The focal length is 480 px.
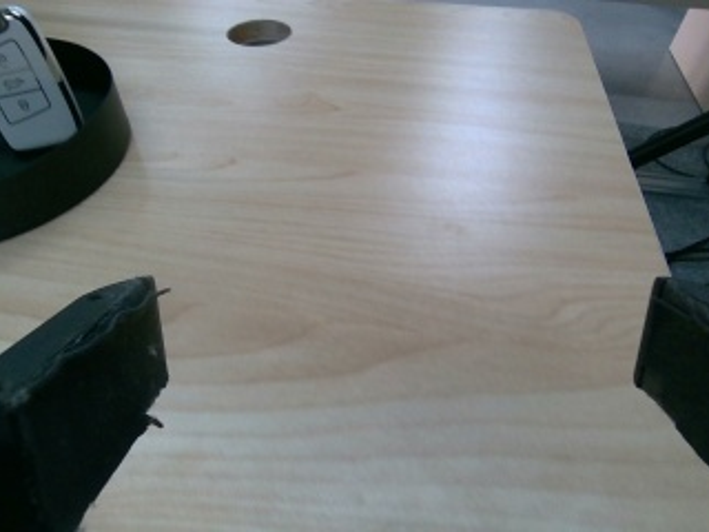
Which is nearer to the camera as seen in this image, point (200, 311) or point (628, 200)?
point (200, 311)

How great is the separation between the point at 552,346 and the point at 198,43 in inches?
12.97

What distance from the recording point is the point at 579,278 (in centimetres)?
20.8

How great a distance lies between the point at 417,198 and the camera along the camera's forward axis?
9.55 inches

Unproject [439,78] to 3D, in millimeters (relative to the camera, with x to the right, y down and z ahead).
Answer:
(58, -127, 324)

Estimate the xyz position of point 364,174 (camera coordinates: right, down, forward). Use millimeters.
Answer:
(5, -49, 256)

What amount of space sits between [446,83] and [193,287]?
0.218 metres

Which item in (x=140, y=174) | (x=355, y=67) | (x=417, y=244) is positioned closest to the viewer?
(x=417, y=244)

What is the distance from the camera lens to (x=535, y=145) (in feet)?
0.897

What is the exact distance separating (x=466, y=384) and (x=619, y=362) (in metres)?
0.060

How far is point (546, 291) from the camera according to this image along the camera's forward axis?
0.203m

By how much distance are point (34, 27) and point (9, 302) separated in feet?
0.445

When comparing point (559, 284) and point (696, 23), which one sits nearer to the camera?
point (559, 284)

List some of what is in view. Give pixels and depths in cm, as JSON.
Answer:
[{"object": "key fob", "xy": [12, 76], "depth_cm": 23.4}]

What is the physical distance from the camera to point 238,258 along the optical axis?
0.216 m

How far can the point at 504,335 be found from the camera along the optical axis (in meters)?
0.189

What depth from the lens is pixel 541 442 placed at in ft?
0.526

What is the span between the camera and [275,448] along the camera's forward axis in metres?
0.159
